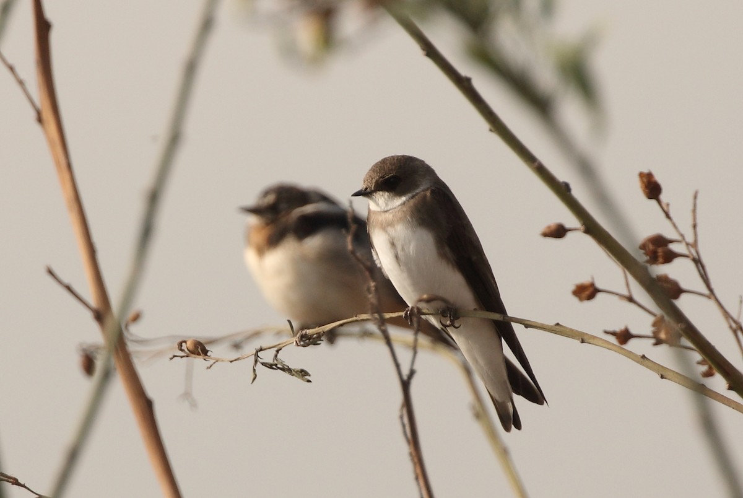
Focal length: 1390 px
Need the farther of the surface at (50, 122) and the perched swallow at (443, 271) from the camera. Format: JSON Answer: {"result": "perched swallow at (443, 271)"}
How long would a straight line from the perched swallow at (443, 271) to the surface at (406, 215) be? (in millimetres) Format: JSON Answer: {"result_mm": 26}
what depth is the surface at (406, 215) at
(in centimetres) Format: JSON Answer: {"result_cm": 52.3}
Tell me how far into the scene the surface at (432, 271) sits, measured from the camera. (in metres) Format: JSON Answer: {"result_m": 0.514}
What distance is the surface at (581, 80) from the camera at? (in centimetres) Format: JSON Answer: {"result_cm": 24.3}
